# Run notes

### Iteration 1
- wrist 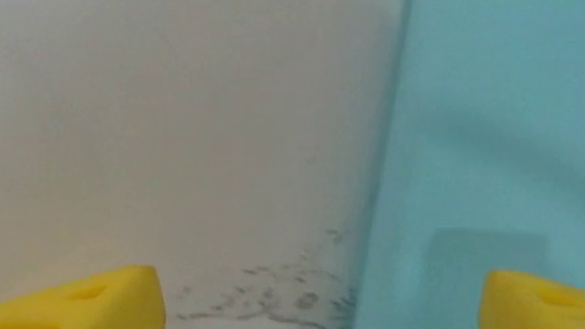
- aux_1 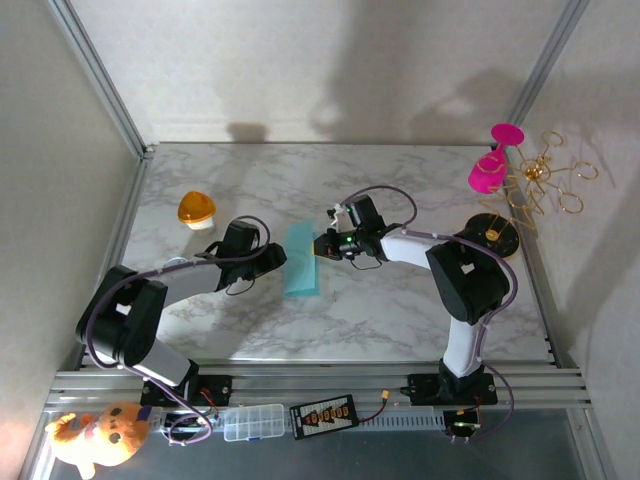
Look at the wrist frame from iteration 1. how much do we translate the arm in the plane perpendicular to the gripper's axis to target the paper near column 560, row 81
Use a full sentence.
Pointing the fingers straight at the paper near column 560, row 81 calls for a shift of 0.063 metres to the right and 0.015 metres up.

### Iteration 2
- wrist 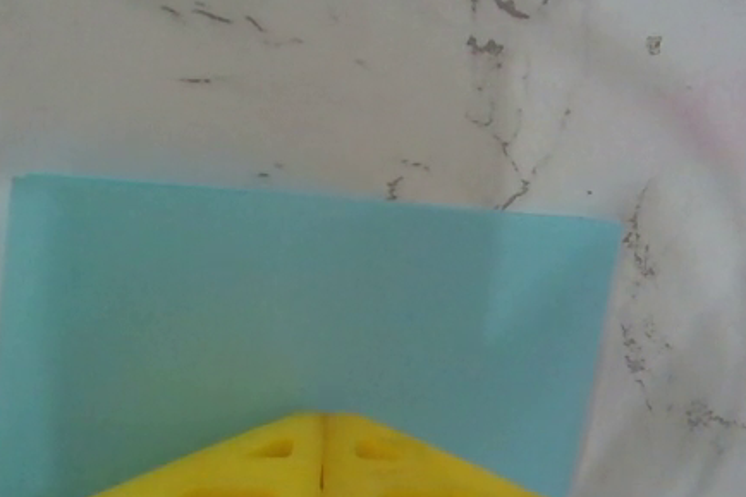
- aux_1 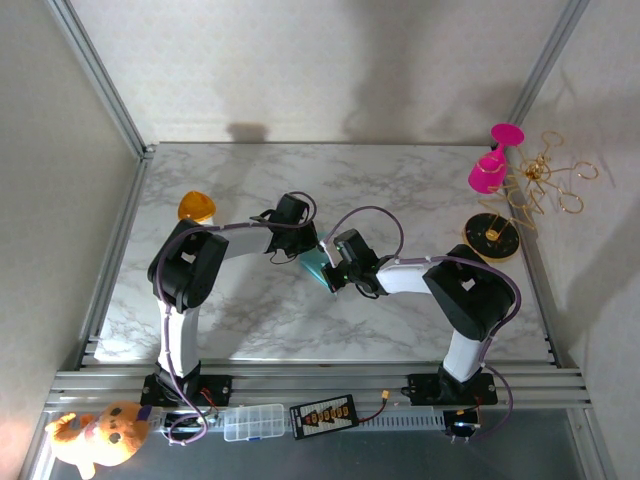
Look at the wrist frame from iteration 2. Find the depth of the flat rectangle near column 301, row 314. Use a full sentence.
The flat rectangle near column 301, row 314 lies at roughly 0.087 metres from the camera.
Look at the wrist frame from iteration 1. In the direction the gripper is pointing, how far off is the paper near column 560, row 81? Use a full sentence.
For the fingertips to be even with the paper near column 560, row 81, the arm must advance 0.062 metres.
